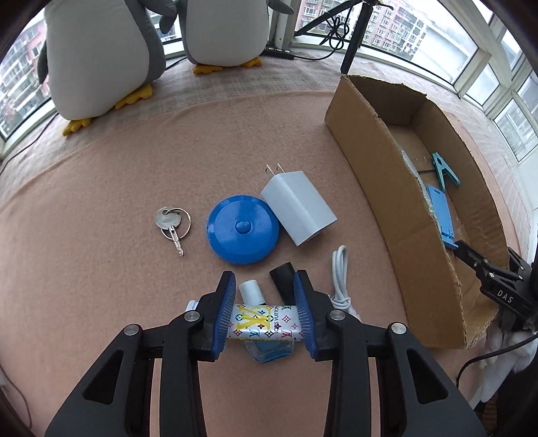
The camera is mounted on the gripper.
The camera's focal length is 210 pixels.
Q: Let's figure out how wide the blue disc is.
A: Approximately 48 mm.
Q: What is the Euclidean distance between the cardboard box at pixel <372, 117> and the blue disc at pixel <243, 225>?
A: Approximately 125 mm.
